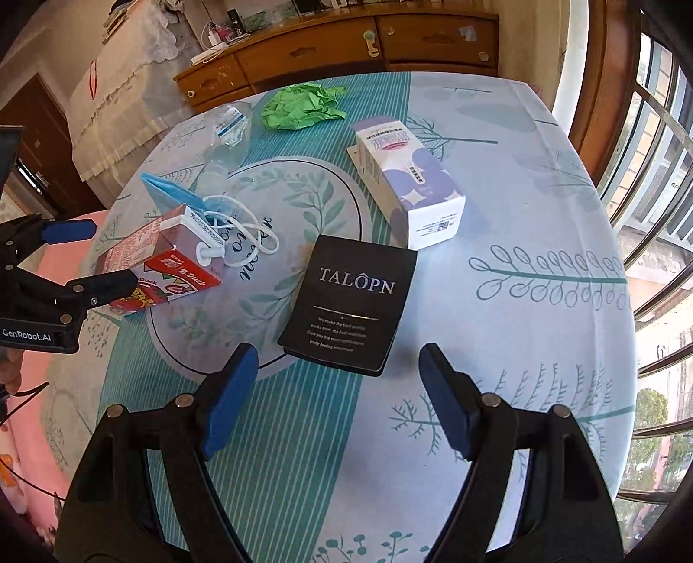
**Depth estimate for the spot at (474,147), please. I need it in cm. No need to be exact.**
About 19 cm from the camera.

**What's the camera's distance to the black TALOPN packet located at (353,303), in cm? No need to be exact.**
I'd say 14 cm.

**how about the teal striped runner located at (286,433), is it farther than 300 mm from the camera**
no

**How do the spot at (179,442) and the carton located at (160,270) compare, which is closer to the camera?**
The spot at (179,442), by the look of it.

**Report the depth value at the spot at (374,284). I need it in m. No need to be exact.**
0.14 m or so.

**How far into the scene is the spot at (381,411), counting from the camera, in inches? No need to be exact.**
That's 5 in.

